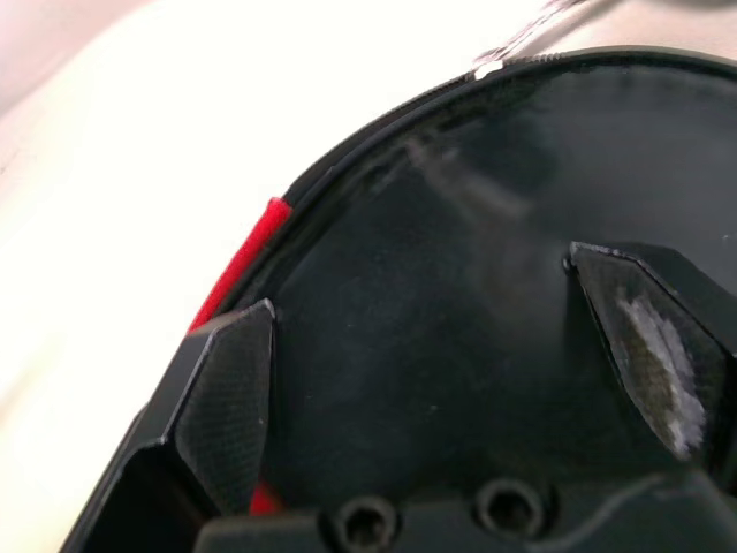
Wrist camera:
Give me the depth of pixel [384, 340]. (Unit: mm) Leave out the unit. 95
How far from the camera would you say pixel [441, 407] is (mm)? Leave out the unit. 87
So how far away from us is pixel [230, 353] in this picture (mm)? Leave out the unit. 78
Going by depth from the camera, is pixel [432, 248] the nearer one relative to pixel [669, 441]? no
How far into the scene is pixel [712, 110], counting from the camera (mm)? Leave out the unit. 100
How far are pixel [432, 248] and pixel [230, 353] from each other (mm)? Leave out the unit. 49
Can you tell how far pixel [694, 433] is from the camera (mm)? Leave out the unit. 64
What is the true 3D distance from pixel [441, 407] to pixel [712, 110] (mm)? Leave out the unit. 89
